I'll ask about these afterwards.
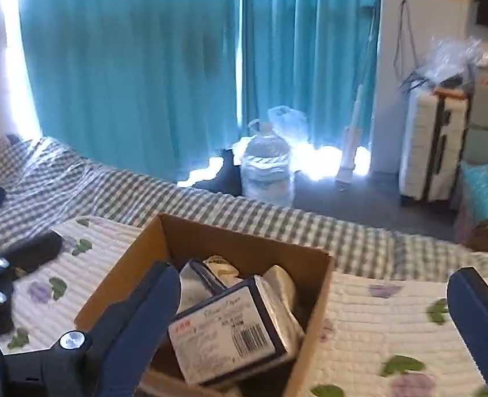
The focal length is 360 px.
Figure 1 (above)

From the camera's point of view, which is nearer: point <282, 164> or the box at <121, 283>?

The box at <121, 283>

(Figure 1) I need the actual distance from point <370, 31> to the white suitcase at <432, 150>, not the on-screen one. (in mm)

Approx. 850 mm

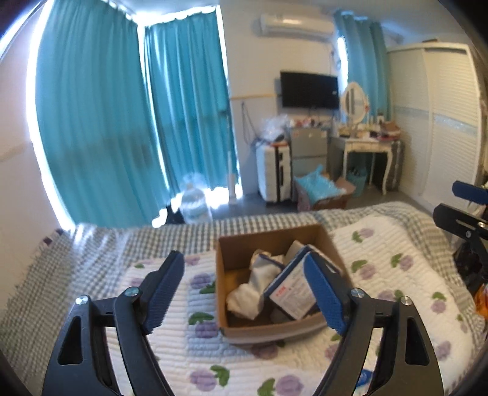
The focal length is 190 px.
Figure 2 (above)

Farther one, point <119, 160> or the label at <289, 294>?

Point <119, 160>

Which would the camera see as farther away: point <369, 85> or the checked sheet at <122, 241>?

Point <369, 85>

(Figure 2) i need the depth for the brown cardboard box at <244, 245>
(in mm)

Approx. 372 mm

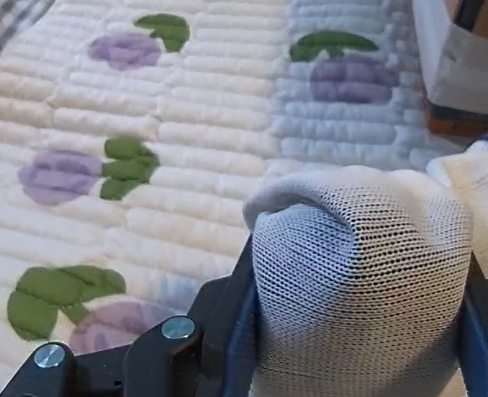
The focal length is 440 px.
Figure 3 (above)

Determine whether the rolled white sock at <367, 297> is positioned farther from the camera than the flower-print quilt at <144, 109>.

Nope

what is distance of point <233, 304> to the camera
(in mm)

Approx. 92 mm

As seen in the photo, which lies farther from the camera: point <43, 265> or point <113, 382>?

Point <43, 265>

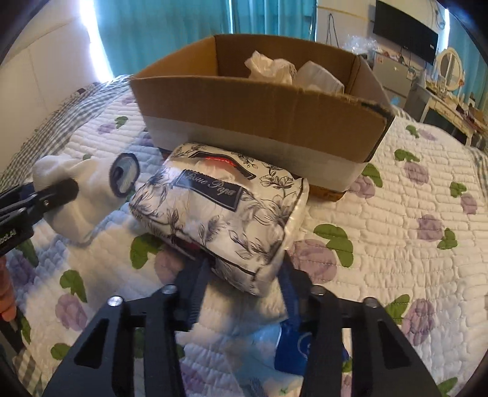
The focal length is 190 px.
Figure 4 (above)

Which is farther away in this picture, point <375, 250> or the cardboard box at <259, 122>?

Point <375, 250>

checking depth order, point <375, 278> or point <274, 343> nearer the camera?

Point <274, 343>

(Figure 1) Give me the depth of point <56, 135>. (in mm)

Approx. 1193 mm

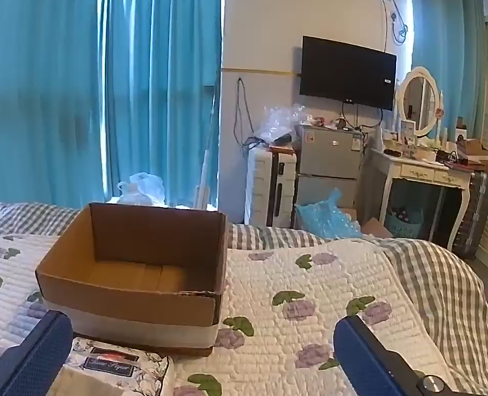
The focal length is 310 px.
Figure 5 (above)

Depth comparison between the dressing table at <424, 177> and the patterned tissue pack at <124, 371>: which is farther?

The dressing table

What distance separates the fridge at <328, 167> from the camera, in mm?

Approx. 1926 mm

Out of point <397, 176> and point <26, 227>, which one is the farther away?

Point <397, 176>

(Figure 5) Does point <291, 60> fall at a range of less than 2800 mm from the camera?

Yep

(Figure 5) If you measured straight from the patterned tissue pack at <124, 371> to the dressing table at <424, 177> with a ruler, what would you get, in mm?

Approx. 2110 mm

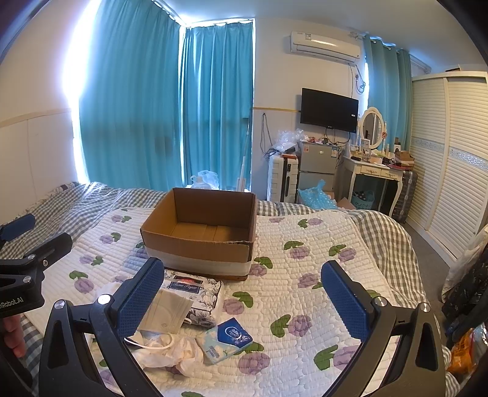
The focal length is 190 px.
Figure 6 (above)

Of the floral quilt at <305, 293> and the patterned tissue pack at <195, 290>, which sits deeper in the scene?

The floral quilt

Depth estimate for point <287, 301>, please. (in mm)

Approx. 318 mm

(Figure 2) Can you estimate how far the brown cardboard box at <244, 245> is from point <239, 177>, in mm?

Approx. 1924 mm

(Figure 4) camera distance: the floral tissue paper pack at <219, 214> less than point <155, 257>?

Yep

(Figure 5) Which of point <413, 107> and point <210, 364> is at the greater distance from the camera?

Point <413, 107>

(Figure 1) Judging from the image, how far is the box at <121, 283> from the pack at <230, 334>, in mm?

Approx. 148 mm

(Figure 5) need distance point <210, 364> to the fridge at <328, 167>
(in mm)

Approx. 1725 mm

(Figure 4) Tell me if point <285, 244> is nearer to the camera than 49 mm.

Nope

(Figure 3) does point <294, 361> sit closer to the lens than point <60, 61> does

Yep

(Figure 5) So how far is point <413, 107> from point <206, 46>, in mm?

Approx. 1595 mm

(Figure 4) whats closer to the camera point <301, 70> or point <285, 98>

Point <285, 98>

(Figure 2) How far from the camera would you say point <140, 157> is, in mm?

Approx. 1584 mm

